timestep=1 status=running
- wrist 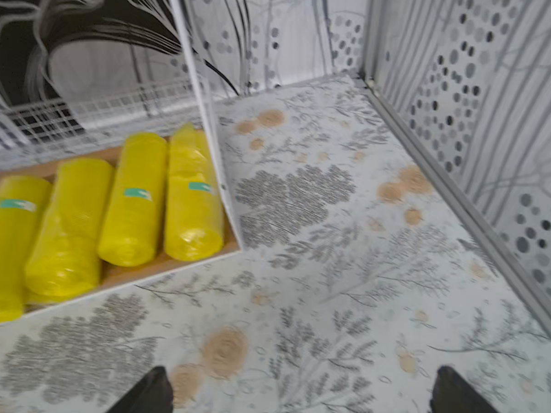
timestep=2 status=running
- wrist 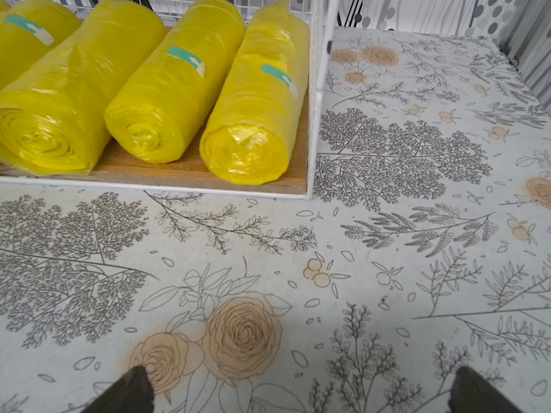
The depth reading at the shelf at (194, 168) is 20.8 cm.
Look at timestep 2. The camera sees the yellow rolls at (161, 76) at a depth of 18.9 cm.
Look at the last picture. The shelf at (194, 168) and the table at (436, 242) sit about 16.4 cm from each other.
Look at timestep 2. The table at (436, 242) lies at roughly 19.0 cm from the camera.
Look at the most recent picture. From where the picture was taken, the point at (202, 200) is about 20.9 cm away.
